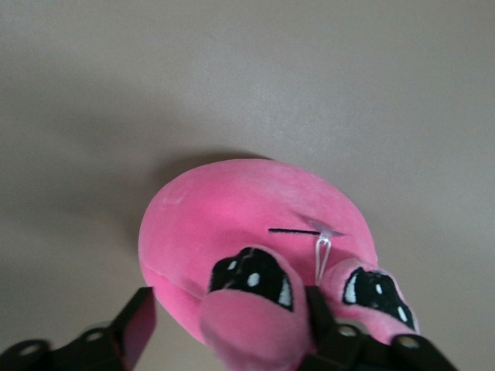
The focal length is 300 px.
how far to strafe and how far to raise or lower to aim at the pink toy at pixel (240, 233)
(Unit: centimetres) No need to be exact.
The move is 1 centimeter right and 3 centimeters up.
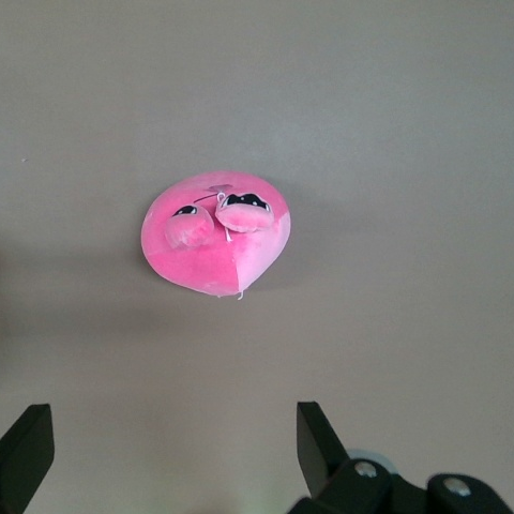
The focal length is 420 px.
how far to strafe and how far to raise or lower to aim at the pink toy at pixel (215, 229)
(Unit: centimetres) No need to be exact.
The move is 3 centimeters right and 6 centimeters up.
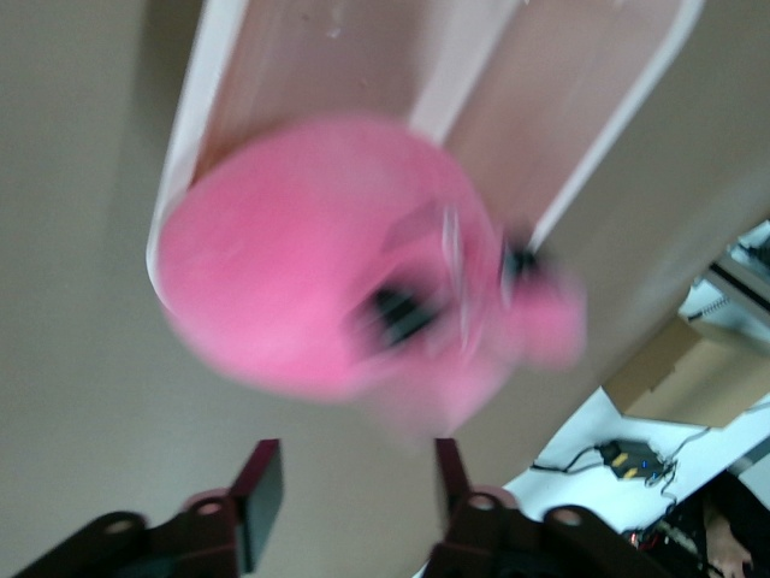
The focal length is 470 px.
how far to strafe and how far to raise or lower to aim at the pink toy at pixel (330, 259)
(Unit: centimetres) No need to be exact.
The move is 2 centimeters left and 7 centimeters up.
